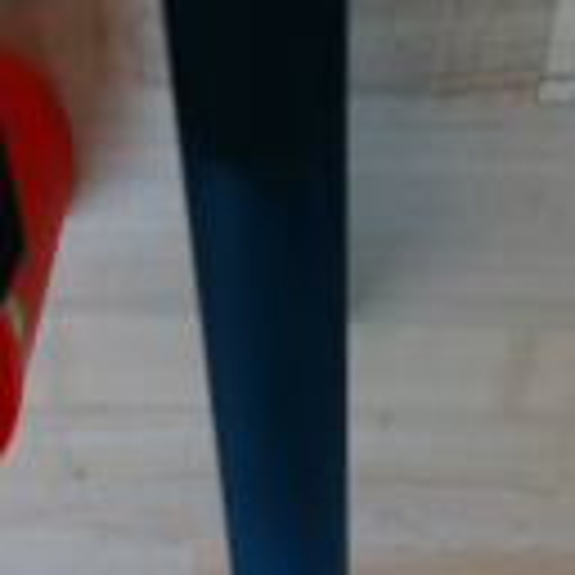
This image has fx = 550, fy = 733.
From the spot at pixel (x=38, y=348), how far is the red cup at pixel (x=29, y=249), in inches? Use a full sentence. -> Going straight from the spot at pixel (x=38, y=348) to the red cup at pixel (x=29, y=249) covers 3.6 inches.
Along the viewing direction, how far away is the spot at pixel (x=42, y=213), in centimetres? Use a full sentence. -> The spot at pixel (x=42, y=213) lies at roughly 16.7 centimetres from the camera.
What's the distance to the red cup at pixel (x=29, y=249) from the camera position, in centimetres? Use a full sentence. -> The range from the camera to the red cup at pixel (x=29, y=249) is 15.5 centimetres.
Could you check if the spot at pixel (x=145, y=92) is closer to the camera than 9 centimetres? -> no
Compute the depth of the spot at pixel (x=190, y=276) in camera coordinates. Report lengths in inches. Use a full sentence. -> From the lens, the spot at pixel (x=190, y=276) is about 8.7 inches away.
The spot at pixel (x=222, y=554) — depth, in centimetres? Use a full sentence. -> From where the picture was taken, the spot at pixel (x=222, y=554) is about 29.1 centimetres away.
